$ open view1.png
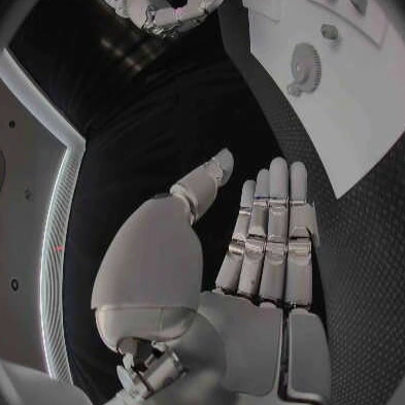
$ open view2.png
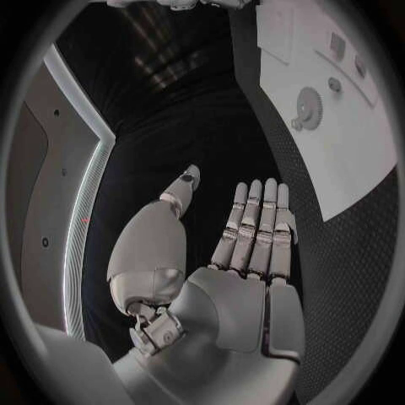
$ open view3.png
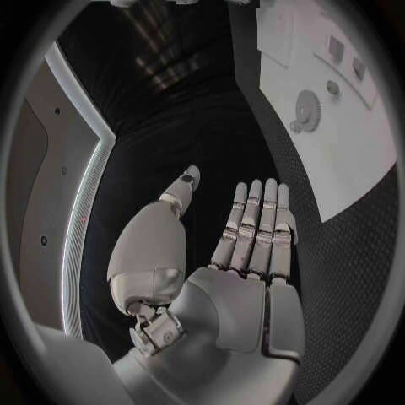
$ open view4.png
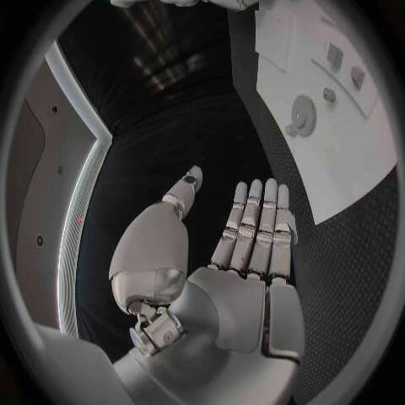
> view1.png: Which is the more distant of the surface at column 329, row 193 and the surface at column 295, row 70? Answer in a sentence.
That's the surface at column 329, row 193.
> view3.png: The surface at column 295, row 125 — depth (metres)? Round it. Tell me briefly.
0.16 metres or so.
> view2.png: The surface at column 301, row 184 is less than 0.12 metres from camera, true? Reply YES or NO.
NO
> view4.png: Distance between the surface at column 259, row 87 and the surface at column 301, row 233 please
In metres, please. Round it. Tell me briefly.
About 0.35 metres, straight-line.
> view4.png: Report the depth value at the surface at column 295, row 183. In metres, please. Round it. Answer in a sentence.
It's about 0.21 metres away.
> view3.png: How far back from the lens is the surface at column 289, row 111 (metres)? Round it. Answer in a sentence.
I'd say 0.18 metres.
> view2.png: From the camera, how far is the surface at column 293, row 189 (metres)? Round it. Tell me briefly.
About 0.24 metres.
